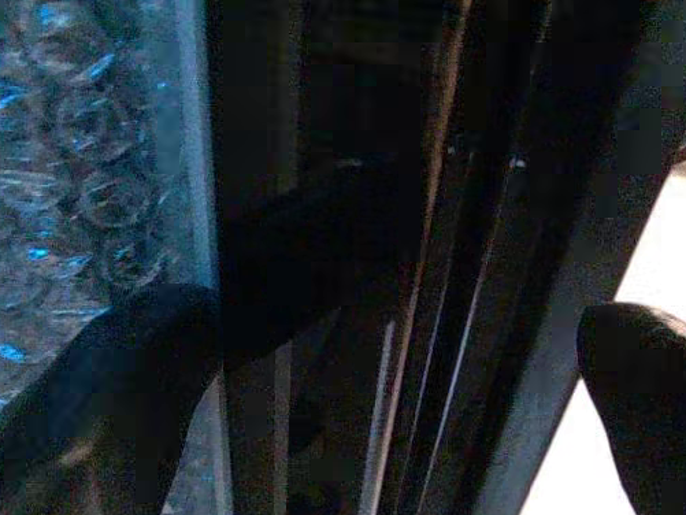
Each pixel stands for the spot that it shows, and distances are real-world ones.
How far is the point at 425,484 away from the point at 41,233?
0.122m

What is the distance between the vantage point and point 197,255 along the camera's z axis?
90 millimetres

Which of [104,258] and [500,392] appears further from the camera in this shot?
[500,392]

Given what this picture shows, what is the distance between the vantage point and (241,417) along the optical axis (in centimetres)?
11.5

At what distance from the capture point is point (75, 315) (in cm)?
9.1

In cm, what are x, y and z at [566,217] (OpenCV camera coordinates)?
(4.1, -0.7, 10.3)

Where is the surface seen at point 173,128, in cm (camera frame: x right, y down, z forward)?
(-2.4, -1.8, 8.0)

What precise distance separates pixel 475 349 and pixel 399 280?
2.9cm

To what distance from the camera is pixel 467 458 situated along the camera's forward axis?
14.7 cm

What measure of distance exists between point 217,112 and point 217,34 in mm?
10

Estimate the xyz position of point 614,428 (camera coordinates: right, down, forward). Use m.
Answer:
(0.041, 0.026, 0.084)

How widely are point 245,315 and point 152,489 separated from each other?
34 mm

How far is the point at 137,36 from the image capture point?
0.078 metres

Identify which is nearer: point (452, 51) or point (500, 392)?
point (452, 51)

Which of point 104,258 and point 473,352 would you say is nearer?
point 104,258

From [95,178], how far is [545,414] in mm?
107

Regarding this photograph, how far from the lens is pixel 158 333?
7.5 cm

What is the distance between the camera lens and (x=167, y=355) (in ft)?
0.252

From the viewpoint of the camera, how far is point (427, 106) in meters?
0.090

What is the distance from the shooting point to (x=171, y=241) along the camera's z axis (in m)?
0.088

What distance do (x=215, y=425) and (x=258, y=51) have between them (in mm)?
73
